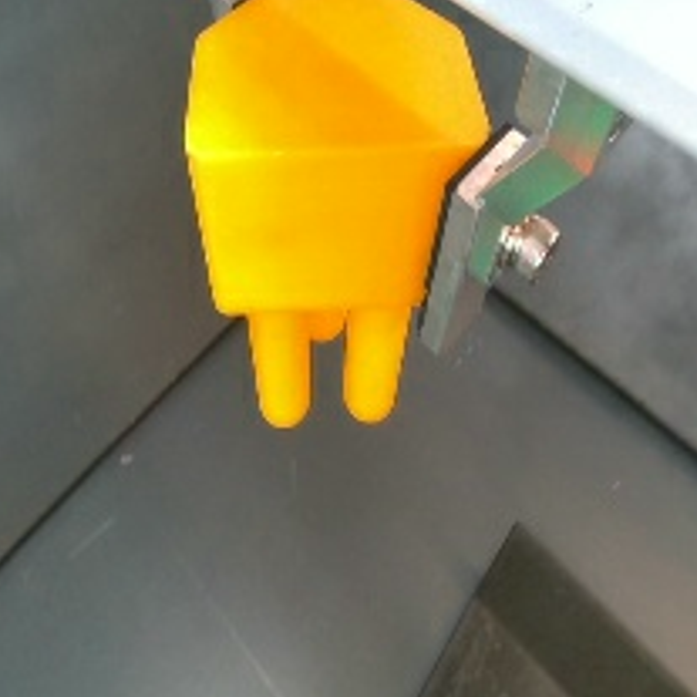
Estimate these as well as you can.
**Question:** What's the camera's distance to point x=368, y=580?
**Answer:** 30.7 centimetres.

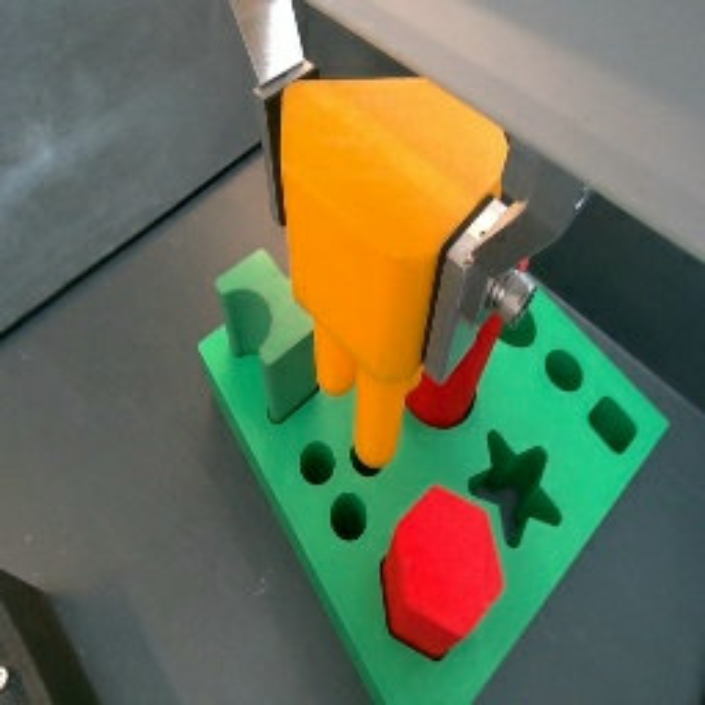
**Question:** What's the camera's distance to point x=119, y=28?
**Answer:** 39.4 centimetres.

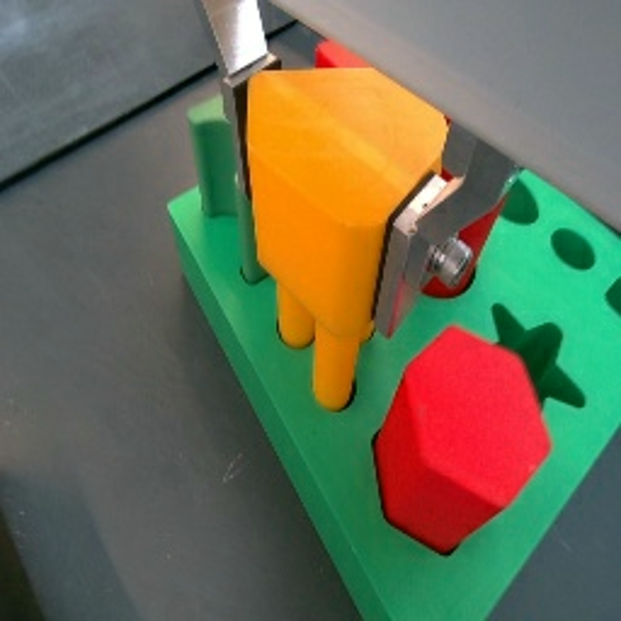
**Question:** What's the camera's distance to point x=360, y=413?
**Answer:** 18.1 centimetres.

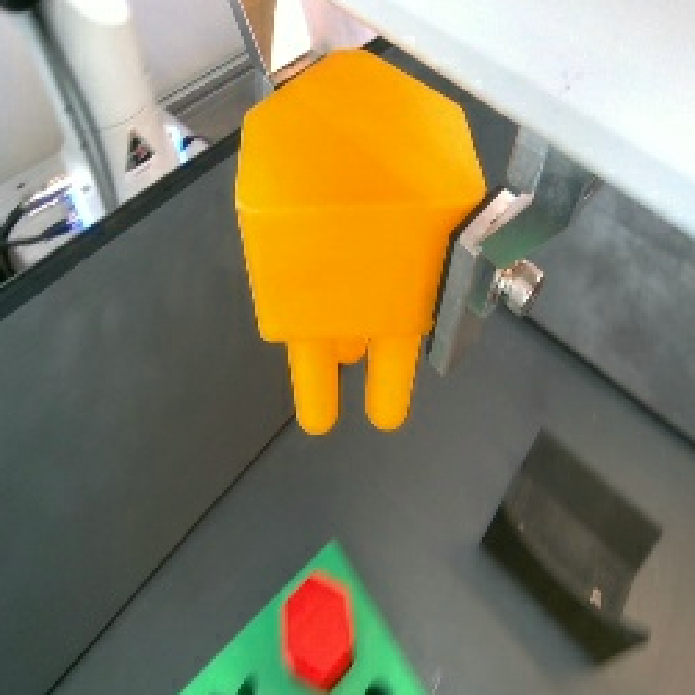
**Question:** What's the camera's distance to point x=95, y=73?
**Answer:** 45.5 centimetres.

